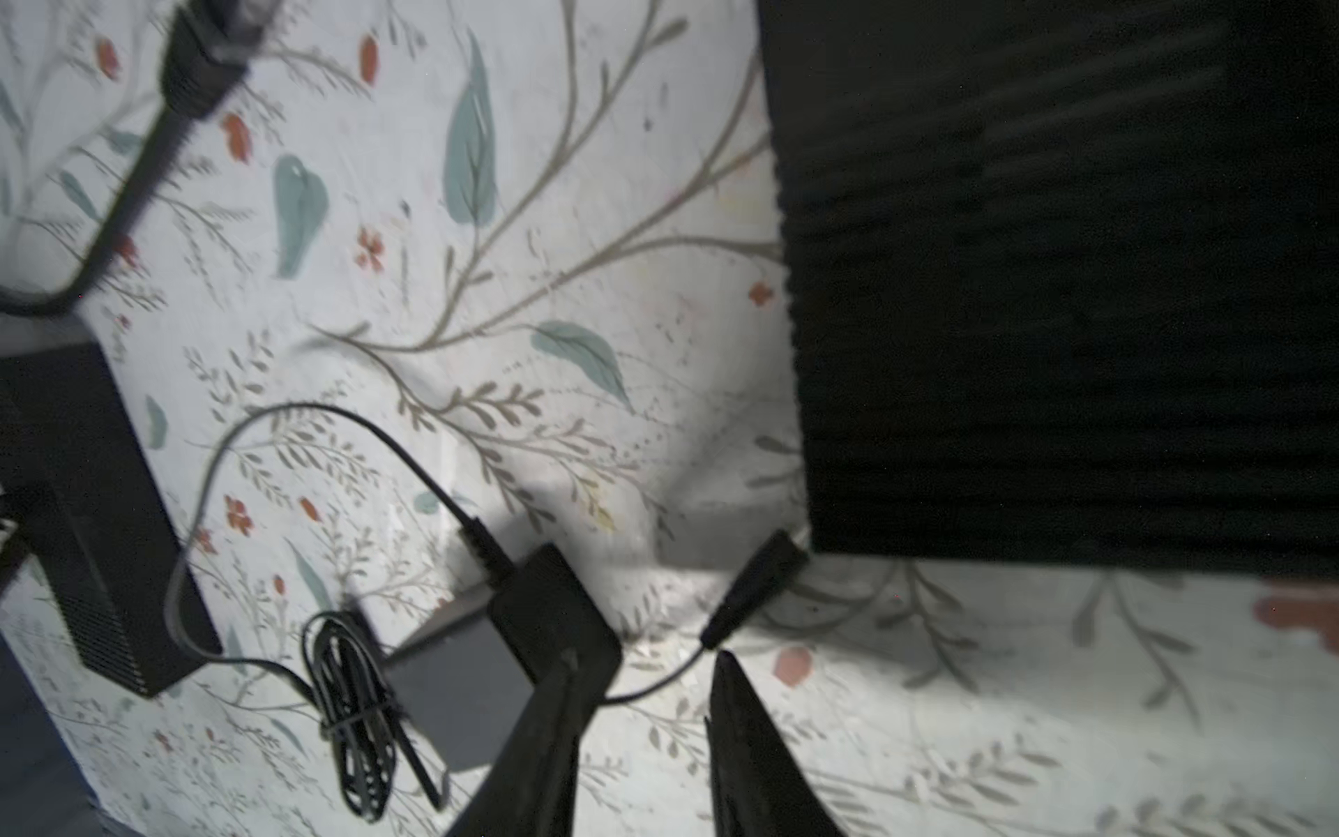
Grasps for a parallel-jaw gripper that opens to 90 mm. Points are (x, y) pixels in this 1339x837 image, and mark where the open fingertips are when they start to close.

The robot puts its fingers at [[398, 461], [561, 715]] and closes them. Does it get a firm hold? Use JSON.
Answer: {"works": true}

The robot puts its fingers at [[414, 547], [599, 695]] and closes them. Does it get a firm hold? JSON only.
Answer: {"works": true}

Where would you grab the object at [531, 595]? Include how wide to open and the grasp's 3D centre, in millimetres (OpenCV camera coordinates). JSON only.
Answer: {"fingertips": [[409, 619], [580, 544]], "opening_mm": 73, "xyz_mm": [-43, 45, 125]}

